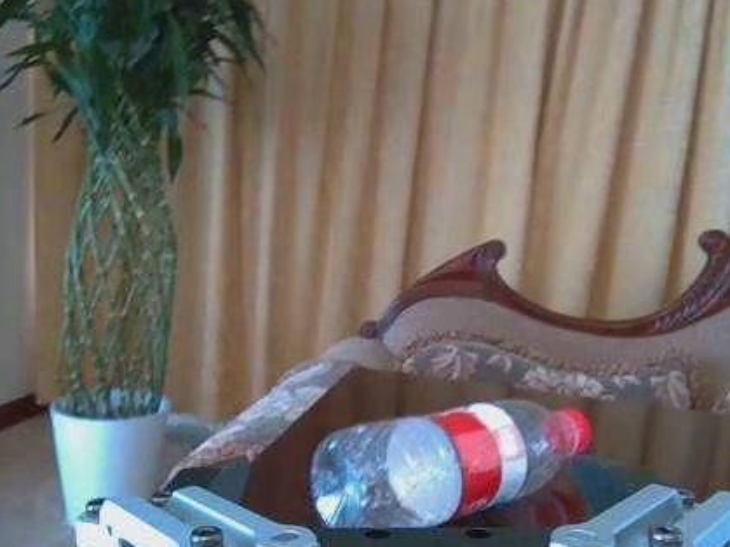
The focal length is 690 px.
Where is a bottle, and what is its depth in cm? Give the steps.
Location: (448, 462)
Opposite edges: (442, 412), (461, 517)
Span in the image = √((461 − 442)² + (517 − 412)²) = 107 px
True span ≈ 6.0 cm
Distance = focal length × true span ÷ span in the image = 690 × 6.0 ÷ 107 = 38.7 cm
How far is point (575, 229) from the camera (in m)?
2.29
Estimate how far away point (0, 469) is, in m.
2.24
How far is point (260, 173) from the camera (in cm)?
245.7
